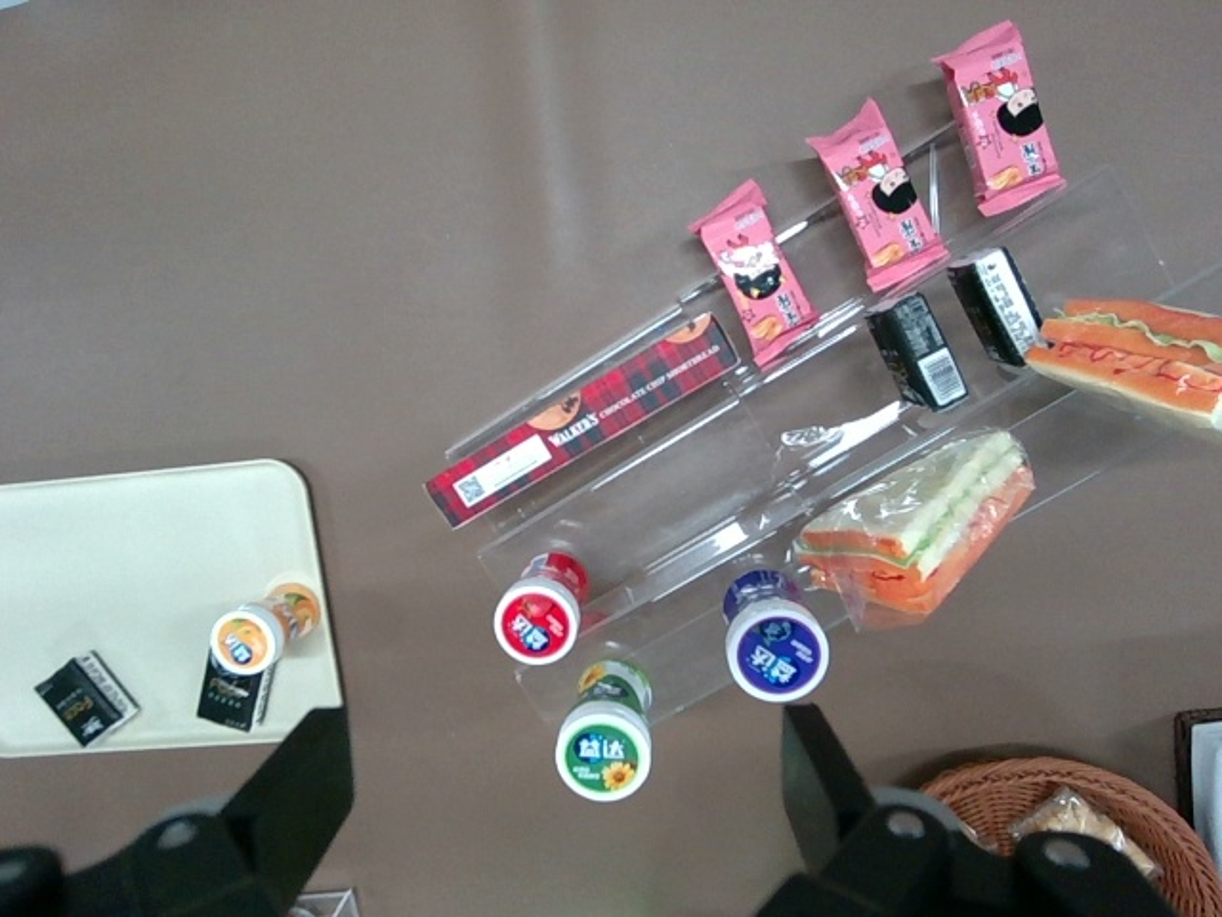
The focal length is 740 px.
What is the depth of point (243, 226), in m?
0.626
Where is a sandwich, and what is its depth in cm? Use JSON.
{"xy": [898, 543], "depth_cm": 35.7}
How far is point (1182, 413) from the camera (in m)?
0.354
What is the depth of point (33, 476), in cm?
67.6
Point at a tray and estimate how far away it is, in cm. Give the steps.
Position in the image: (121, 564)
Endpoints: (156, 470), (172, 745)
Span in the image = sqrt((172 - 156)^2 + (745 - 470)^2) = 275 px
Physical span: about 26.8 cm
Distance = focal length * physical span / span in the image = 740 * 26.8 / 275 = 72.1 cm
